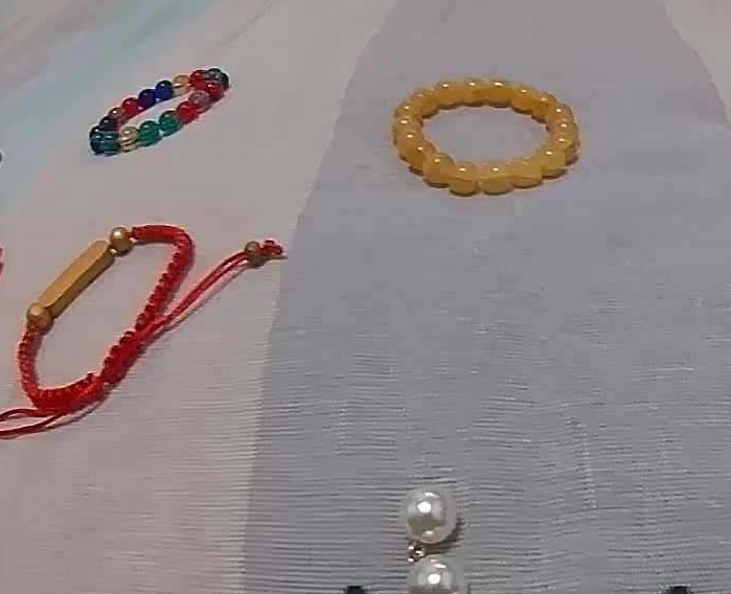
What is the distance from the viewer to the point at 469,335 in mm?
155

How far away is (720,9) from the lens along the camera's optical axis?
305mm

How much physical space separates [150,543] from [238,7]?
1.251 ft

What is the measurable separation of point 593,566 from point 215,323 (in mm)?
115

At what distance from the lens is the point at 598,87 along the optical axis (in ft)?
0.771

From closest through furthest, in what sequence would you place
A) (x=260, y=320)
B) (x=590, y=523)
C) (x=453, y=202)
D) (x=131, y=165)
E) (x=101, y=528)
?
(x=590, y=523) → (x=101, y=528) → (x=260, y=320) → (x=453, y=202) → (x=131, y=165)

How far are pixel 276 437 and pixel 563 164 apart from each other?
4.75 inches

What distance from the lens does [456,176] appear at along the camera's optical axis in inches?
7.66

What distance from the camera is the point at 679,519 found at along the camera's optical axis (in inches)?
4.37

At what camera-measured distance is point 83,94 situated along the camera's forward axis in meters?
0.353

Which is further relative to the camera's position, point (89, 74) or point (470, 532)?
point (89, 74)

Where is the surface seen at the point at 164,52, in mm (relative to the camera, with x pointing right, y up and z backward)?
(-130, 154, -370)

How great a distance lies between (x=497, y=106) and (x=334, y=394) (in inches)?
5.33

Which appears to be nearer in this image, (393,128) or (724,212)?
(724,212)

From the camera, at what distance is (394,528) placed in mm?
123

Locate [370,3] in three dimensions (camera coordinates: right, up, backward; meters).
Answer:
(-0.006, 0.175, -0.358)

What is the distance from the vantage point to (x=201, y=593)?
122 millimetres

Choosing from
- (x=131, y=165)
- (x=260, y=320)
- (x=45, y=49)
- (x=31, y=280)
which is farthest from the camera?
(x=45, y=49)

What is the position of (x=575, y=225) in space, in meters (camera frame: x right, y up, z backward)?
(0.058, 0.022, -0.176)

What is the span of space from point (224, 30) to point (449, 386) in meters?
0.316

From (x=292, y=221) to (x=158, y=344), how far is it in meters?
0.055

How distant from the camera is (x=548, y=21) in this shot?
29.7 centimetres

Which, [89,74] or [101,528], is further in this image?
[89,74]
